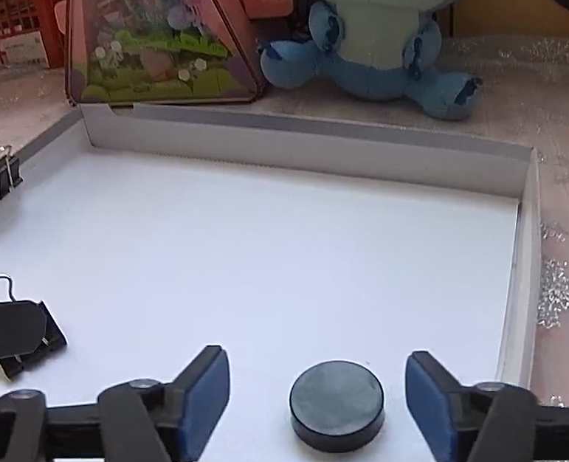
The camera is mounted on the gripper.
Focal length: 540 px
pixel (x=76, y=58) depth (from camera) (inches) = 17.5
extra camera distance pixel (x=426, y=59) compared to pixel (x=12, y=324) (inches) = 7.2
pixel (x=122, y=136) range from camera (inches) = 14.6
